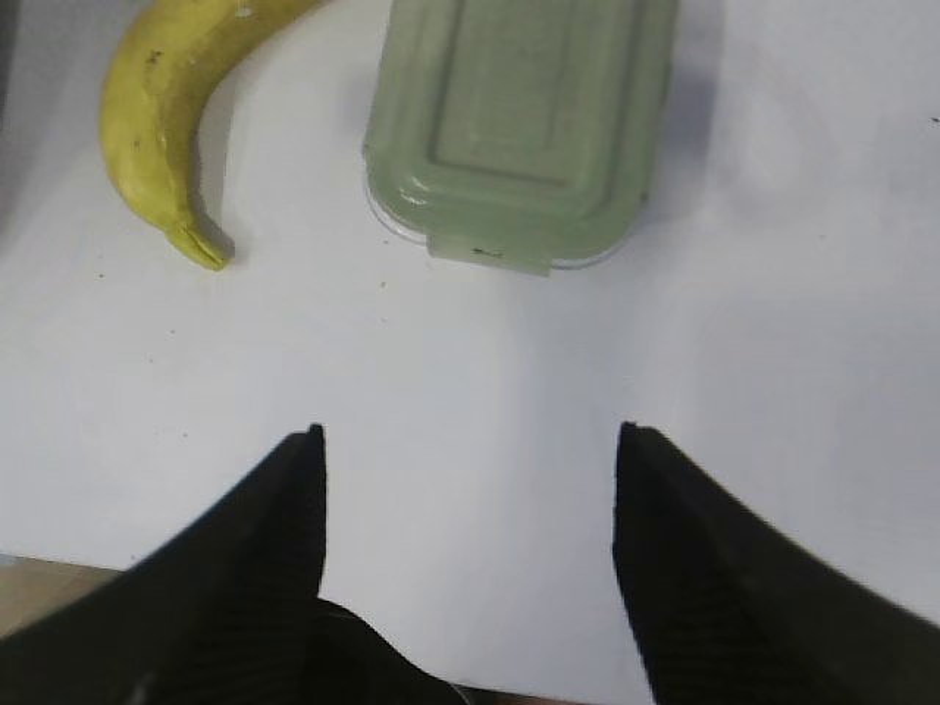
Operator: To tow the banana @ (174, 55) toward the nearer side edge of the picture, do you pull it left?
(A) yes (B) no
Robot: (A) yes
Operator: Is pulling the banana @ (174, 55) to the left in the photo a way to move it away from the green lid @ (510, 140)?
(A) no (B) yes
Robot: (B) yes
